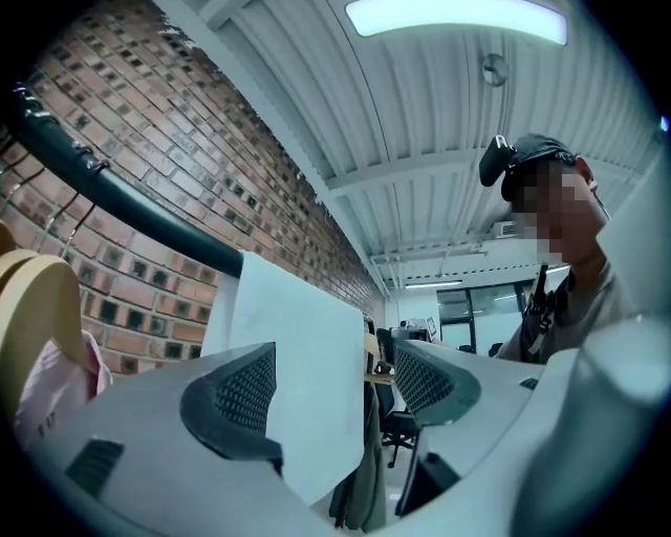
- From the camera, how far is pixel [319, 167]?
a. 225 centimetres b. 53 centimetres c. 139 centimetres d. 86 centimetres
- c
- Tell me: pixel [349, 287] or pixel [444, 254], which is nearer the camera?
a. pixel [444, 254] b. pixel [349, 287]
- b
- Need the farther of pixel [265, 230] and pixel [424, 158] from the camera.
a. pixel [424, 158] b. pixel [265, 230]
- a
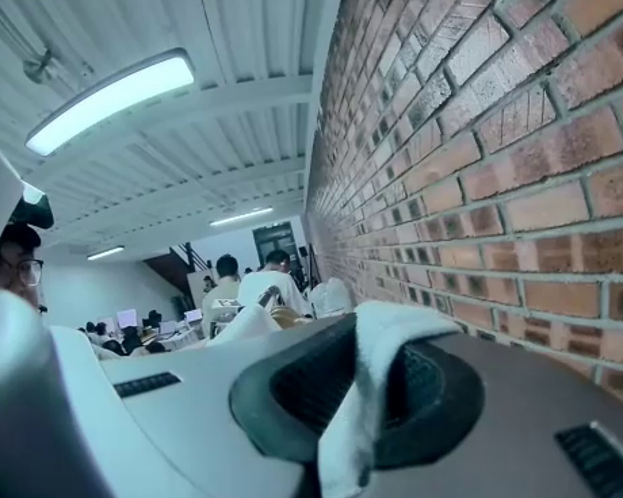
- From the camera, how far is pixel [209, 259]?
a. 194 centimetres b. 111 centimetres c. 341 centimetres d. 597 centimetres
- d
- Tell me: pixel [179, 309] or pixel [453, 246], which is nearer the camera?
a. pixel [179, 309] b. pixel [453, 246]
- b
- Need the farther of pixel [248, 195] and pixel [373, 164] from the camera.
a. pixel [373, 164] b. pixel [248, 195]
- b
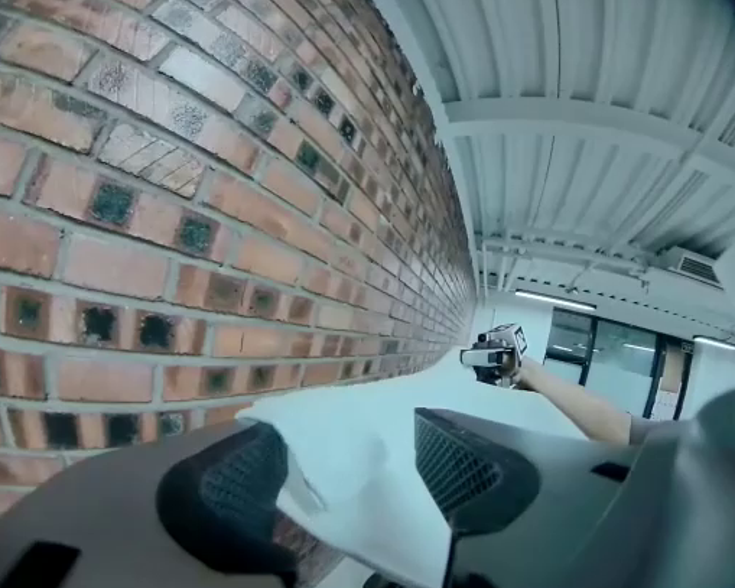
- From the camera, how far is pixel [211, 197]?
a. 14 centimetres b. 21 centimetres
- b
- Tell me: pixel [399, 165] or pixel [553, 260], which is nearer the camera?
a. pixel [399, 165] b. pixel [553, 260]
- a
- Need the farther of pixel [308, 198] and pixel [542, 340] from the camera.
a. pixel [308, 198] b. pixel [542, 340]
- b
